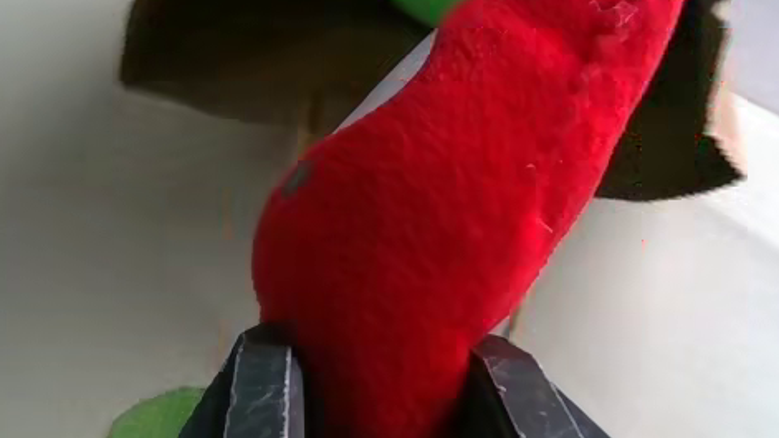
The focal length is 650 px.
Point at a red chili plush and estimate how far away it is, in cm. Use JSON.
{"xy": [417, 223], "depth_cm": 7.8}
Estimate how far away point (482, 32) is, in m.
0.088
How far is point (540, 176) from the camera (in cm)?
8.3
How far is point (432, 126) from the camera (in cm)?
8.2
